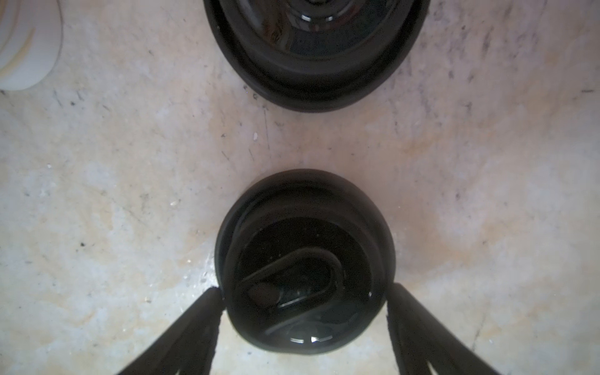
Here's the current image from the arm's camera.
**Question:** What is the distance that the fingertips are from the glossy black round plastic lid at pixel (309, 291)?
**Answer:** The glossy black round plastic lid at pixel (309, 291) is 6 millimeters away.

